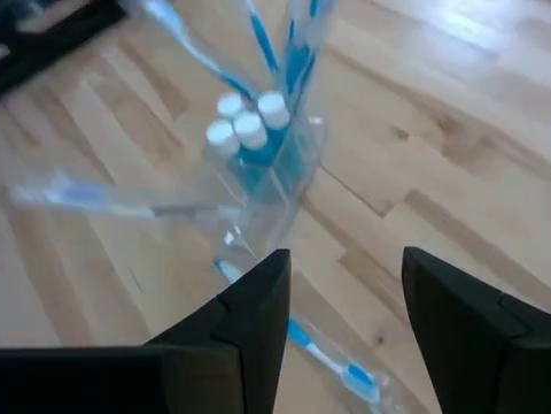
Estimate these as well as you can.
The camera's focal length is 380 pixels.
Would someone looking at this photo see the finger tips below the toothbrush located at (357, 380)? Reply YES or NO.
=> NO
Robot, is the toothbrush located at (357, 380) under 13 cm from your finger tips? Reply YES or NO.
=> NO
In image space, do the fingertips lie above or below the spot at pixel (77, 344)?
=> above
